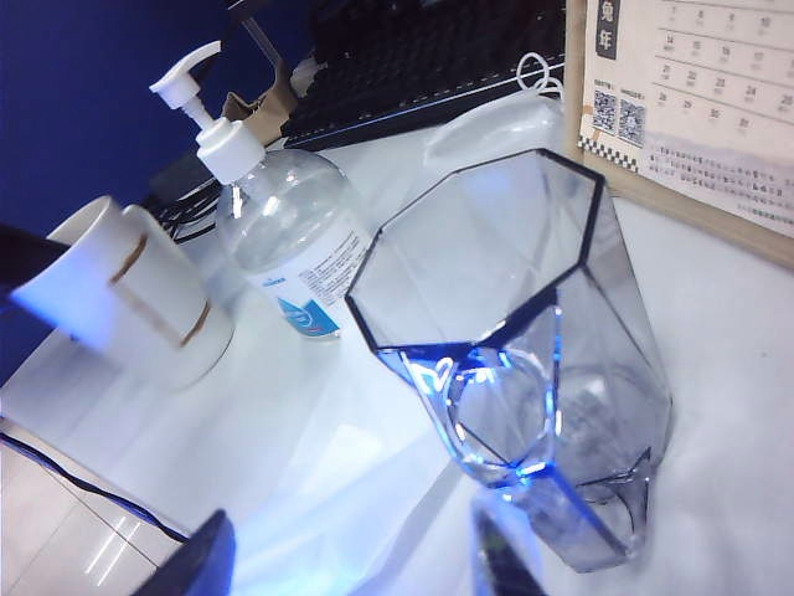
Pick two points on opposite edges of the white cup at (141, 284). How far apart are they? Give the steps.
Actual size ≈ 8.7 cm
Edge pixels: (98, 352), (171, 239)
Size in pixels = √((171 - 98)² + (352 - 239)²) = 135 px
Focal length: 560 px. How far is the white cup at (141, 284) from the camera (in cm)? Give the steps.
Distance = focal length × actual size / size in pixels = 560 × 8.7 / 135 = 36.1 cm
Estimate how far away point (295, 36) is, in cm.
81.9
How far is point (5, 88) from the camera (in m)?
0.613
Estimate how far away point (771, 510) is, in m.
0.167
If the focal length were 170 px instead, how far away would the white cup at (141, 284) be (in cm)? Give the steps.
Distance = focal length × actual size / size in pixels = 170 × 8.7 / 135 = 11.0 cm
